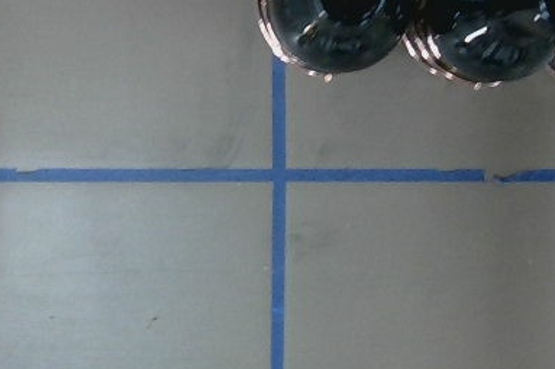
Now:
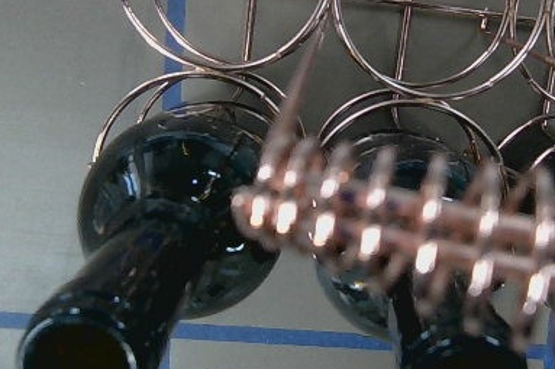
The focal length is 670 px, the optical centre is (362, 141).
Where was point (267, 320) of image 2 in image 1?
[363, 161]
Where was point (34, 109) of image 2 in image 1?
out of view
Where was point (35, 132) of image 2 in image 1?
[171, 16]
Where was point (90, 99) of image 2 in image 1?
out of view
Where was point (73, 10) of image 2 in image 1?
out of view
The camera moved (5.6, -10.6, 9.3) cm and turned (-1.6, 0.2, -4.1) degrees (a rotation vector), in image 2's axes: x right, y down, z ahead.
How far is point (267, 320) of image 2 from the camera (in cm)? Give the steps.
Same point in image 1: (363, 161)
Lens distortion: small
Corrected for the turn = (363, 161) rotated by (1.6, -0.2, 4.1) degrees = (360, 142)
Parallax in y = 142 - 320 = -178 px
Pixels from centre = 142 - 141 = 1 px
Depth = (focal length * move down - pixels from centre * move ahead) / parallax = (670 * (-10.6) - 1 * 9.3) / (-178) = (-7102 - 9.3) / (-178) = -7111.3 / (-178) = 40.0 cm
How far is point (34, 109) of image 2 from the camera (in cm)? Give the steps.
Same point in image 1: out of view, so can't triangulate
Depth ≈ 37.8 cm
